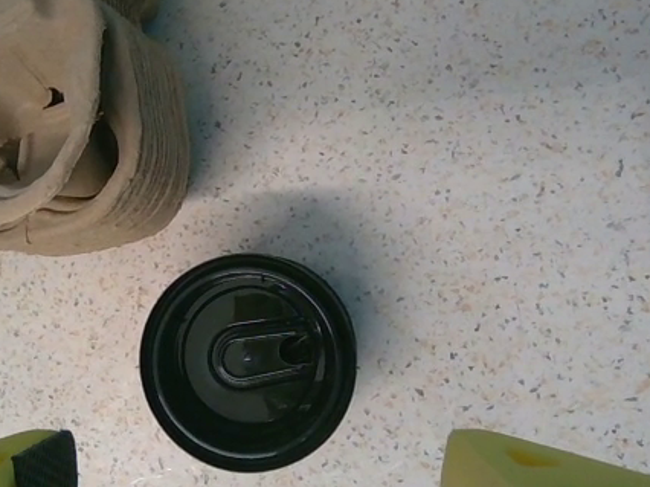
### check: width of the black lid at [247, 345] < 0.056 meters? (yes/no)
No

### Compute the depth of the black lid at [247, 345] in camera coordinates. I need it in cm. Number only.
26.3

